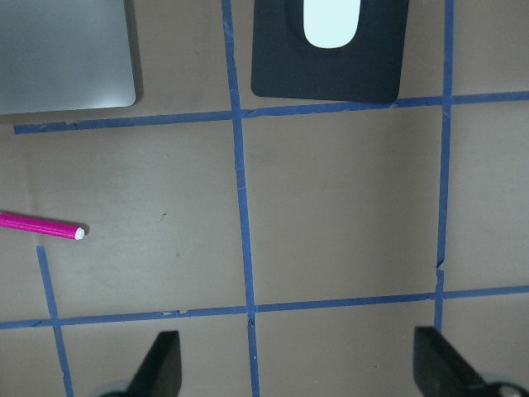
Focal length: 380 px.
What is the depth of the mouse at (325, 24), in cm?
39.4
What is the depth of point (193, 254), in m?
0.468
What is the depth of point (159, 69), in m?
0.421
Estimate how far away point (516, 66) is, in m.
0.428
